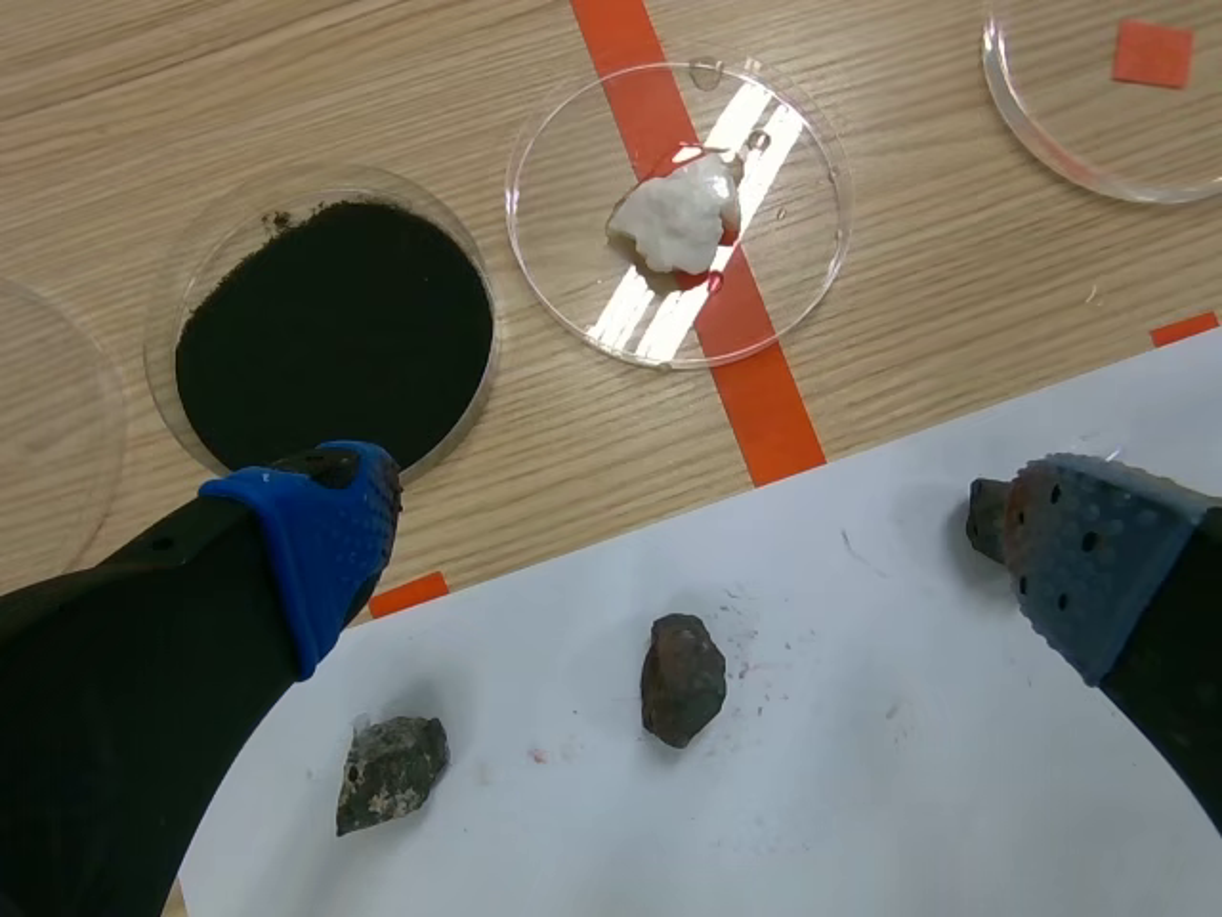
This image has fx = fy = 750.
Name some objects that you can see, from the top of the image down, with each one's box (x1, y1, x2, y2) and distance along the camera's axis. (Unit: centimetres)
clear petri dish: [983, 0, 1222, 204], 21.2 cm
orange tape strip: [571, 0, 827, 485], 19.4 cm
clear petri dish: [506, 55, 852, 369], 20.6 cm
clear petri dish: [143, 164, 500, 480], 20.1 cm
black powder: [176, 201, 493, 468], 19.4 cm
clear petri dish: [0, 281, 124, 592], 19.3 cm
orange tape strip: [1149, 311, 1220, 348], 20.0 cm
white paper sheet: [183, 332, 1222, 917], 18.1 cm
orange tape strip: [369, 571, 449, 619], 18.6 cm

